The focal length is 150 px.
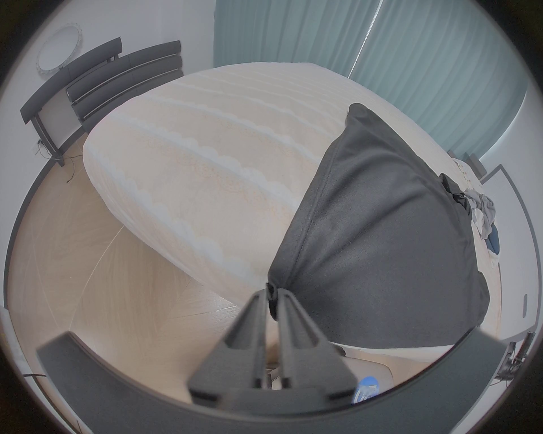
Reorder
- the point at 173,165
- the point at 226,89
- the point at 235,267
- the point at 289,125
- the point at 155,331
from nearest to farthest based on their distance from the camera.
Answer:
1. the point at 235,267
2. the point at 173,165
3. the point at 289,125
4. the point at 226,89
5. the point at 155,331

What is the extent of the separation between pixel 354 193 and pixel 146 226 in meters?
0.233

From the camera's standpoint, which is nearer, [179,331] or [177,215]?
[177,215]

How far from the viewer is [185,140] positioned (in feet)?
0.468

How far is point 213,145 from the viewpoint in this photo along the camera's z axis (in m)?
0.145

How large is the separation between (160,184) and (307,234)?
14.1cm

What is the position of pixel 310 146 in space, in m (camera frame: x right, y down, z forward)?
(0.052, -0.090, 0.174)

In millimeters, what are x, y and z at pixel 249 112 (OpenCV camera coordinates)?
(-32, -156, 189)

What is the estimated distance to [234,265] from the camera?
106mm

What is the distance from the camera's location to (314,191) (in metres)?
0.140

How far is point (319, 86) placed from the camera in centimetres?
36.4

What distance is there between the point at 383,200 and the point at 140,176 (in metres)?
0.274

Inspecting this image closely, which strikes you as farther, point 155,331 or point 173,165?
point 155,331

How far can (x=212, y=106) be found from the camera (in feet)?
0.605

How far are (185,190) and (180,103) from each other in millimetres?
192

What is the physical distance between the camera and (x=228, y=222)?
11.3 centimetres

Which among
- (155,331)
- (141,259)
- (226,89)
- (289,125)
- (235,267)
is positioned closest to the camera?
(235,267)

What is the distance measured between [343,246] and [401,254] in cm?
7.8

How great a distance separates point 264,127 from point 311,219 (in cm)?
13.8

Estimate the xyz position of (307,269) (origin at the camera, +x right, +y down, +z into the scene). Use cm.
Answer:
(2.8, 4.1, 10.7)

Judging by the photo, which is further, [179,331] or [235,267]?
[179,331]

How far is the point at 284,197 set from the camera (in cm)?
13.1

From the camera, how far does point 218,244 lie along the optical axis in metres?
0.108
